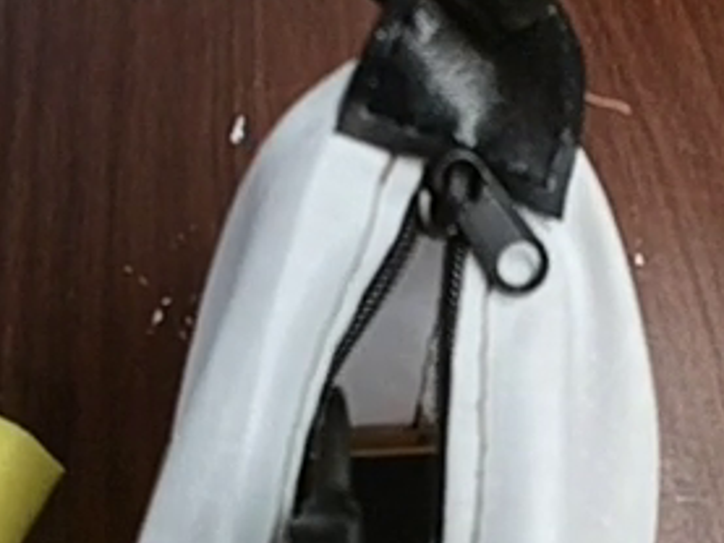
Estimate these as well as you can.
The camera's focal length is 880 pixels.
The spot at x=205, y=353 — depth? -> 0.105 m, roughly.
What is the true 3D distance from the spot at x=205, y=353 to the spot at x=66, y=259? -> Estimated: 0.140 m.
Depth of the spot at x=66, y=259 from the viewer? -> I'd say 0.230 m.
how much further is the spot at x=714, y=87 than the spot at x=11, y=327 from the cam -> It's 0.049 m deeper.
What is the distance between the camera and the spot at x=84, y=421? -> Roughly 0.209 m.
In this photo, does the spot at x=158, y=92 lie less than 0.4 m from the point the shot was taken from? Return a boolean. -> True
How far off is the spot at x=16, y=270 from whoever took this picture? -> Close to 0.228 m.
